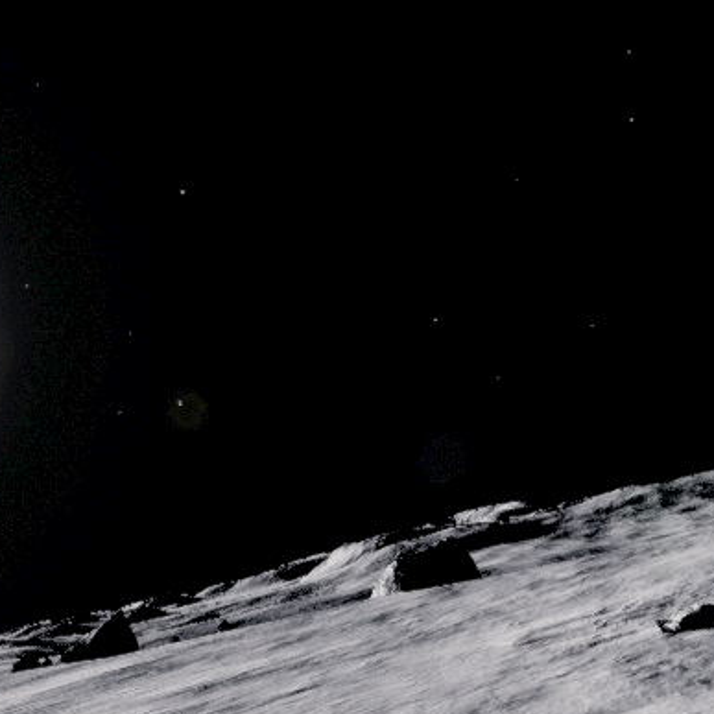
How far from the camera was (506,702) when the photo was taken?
11.8m

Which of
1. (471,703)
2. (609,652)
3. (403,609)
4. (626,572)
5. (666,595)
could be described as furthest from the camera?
(403,609)

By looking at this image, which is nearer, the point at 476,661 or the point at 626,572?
the point at 476,661

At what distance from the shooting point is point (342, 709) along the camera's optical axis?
48.6ft

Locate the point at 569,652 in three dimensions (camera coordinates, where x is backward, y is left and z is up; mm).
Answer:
(-16252, -5857, -8386)

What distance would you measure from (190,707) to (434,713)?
525 inches

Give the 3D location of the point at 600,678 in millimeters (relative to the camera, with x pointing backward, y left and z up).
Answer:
(-12236, -5072, -6859)

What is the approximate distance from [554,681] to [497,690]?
128 cm

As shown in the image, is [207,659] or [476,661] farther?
[207,659]

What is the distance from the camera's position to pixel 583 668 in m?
13.5

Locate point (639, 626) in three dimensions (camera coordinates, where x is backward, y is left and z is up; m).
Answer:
(-18.09, -8.53, -8.40)

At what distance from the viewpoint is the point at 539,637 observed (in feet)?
66.2

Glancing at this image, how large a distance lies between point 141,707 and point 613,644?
66.2ft

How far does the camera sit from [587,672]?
13.1m

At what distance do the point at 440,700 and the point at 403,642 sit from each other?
14.3 metres

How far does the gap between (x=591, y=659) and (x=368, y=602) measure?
5080 cm

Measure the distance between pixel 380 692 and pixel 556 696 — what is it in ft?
21.0

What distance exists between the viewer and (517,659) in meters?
16.9

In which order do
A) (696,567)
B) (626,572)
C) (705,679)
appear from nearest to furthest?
(705,679), (696,567), (626,572)

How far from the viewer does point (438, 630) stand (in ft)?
94.6

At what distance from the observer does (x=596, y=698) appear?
10.5 metres

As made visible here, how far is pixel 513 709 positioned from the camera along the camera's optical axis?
11.1 meters

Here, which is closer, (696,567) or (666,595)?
(666,595)
